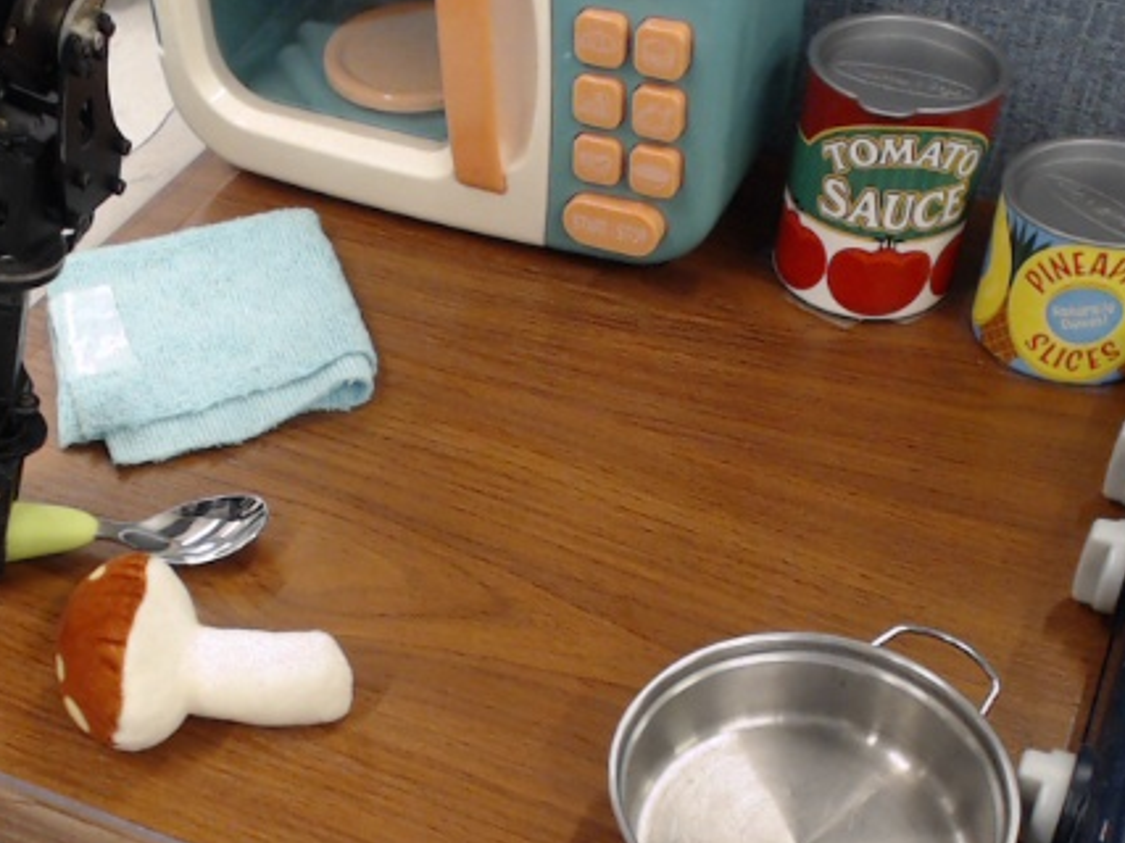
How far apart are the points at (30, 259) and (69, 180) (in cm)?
2.6
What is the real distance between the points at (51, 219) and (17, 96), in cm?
3.2
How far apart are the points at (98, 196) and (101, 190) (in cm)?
0.2
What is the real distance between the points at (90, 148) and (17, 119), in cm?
1.9
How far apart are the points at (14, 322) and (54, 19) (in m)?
0.09
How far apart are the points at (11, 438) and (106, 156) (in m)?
0.10
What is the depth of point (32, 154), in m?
0.40
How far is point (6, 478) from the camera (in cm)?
44.9
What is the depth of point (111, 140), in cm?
43.0
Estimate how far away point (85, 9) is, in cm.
38.9
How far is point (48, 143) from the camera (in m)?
0.41
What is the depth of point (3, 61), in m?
0.36
